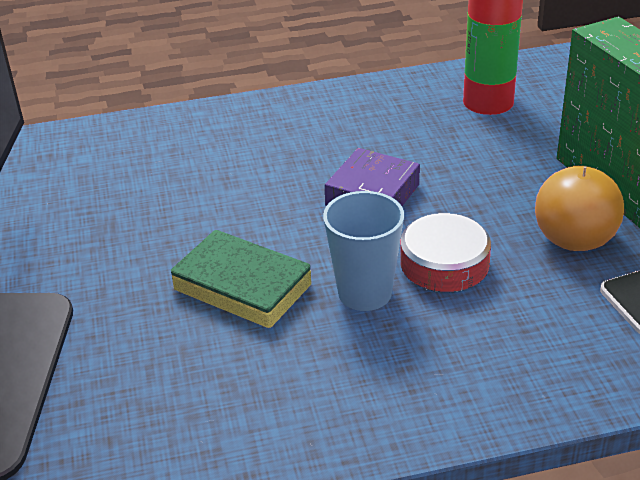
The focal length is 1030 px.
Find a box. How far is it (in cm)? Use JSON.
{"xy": [374, 176], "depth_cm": 106.6}
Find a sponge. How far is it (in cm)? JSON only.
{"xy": [242, 278], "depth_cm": 95.1}
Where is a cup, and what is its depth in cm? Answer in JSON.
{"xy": [367, 256], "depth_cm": 89.6}
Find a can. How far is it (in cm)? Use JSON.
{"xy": [445, 253], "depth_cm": 95.2}
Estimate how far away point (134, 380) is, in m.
0.89
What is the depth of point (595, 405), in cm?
84.5
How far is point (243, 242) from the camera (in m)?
0.99
